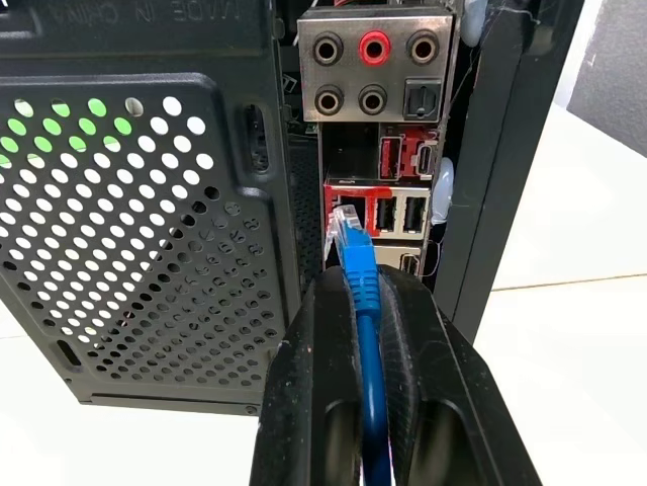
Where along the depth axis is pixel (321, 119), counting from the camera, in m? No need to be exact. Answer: 0.11 meters
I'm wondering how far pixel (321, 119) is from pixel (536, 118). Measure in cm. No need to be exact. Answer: 6 centimeters
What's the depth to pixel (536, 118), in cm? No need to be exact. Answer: 10 centimeters
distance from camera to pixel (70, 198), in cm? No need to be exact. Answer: 13 centimeters
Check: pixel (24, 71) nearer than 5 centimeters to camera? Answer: no
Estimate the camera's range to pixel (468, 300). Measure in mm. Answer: 143 millimeters
